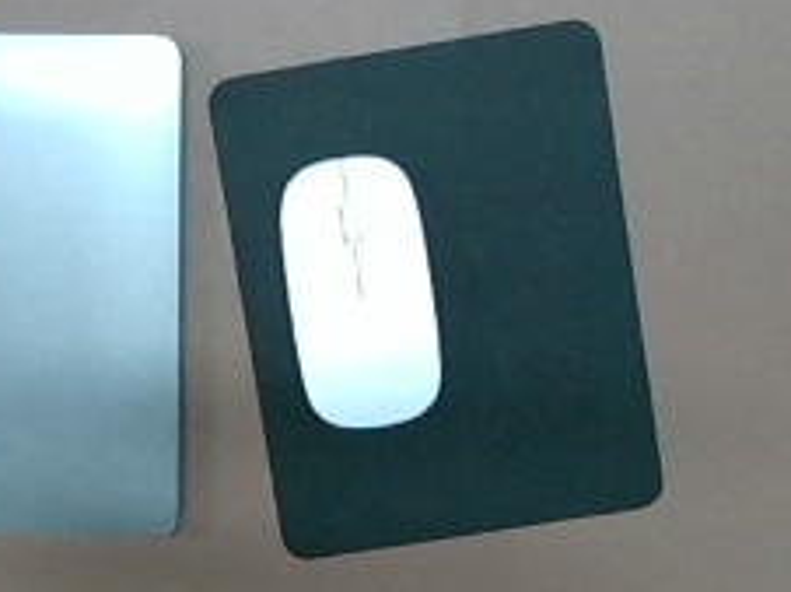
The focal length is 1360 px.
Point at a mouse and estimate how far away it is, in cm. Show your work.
Location: (351, 229)
Endpoints: (341, 160), (379, 423)
Size in the image = √((379 − 341)² + (423 − 160)²) = 266 px
Physical size ≈ 11.1 cm
Distance from the camera = focal length × physical size ÷ size in the image = 1360 × 11.1 ÷ 266 = 56.8 cm
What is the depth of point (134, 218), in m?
0.56
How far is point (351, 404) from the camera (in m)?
0.57
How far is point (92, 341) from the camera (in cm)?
56.3
